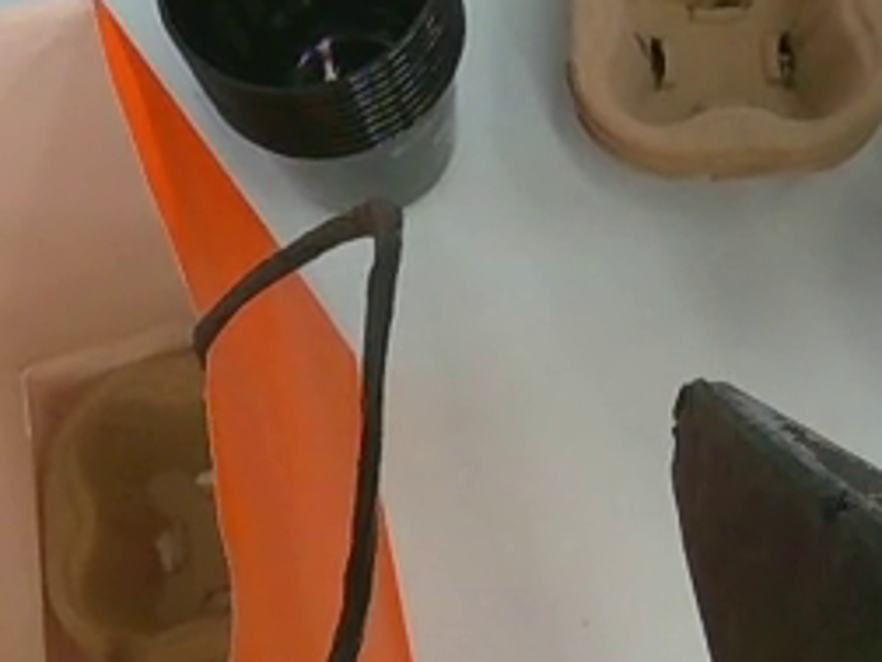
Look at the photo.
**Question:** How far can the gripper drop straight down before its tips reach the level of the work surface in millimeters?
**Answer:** approximately 343 millimeters

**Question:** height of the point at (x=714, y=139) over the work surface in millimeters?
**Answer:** approximately 63 millimeters

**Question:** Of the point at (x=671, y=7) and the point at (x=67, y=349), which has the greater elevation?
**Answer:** the point at (x=67, y=349)

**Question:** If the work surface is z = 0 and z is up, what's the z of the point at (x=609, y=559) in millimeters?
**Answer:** approximately 0 millimeters

